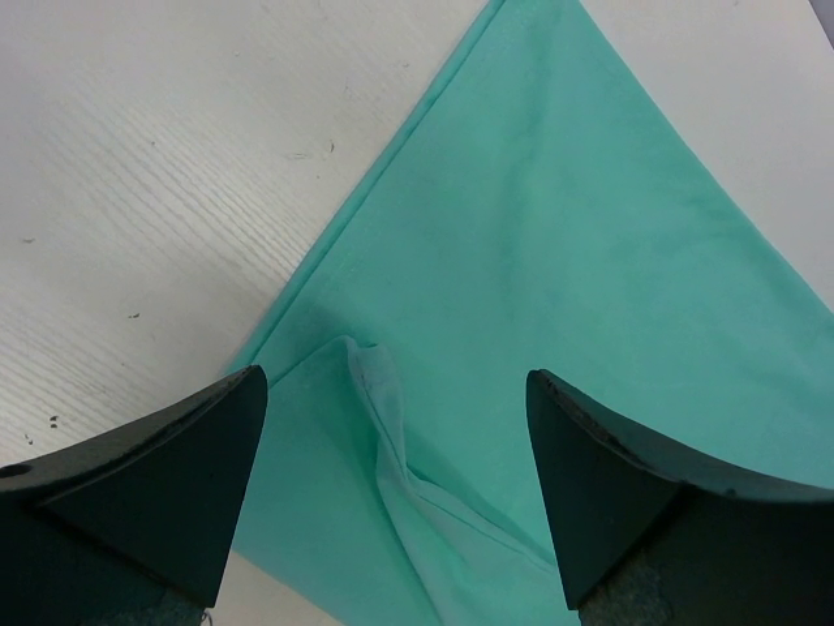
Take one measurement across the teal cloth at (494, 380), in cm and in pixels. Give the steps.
Real size ≈ 34.1 cm
Endpoints: (263, 568), (725, 193)
Size in pixels = √((725 - 263)² + (568 - 193)²) = 595 px
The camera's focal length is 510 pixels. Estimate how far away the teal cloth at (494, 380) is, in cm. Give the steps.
Depth = focal length · real size / size in pixels = 510 · 34.1 / 595 = 29.2 cm
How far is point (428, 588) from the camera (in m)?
0.263
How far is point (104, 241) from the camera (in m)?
0.201
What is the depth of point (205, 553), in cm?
10.6
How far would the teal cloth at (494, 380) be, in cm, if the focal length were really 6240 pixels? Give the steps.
Depth = focal length · real size / size in pixels = 6240 · 34.1 / 595 = 357.6 cm
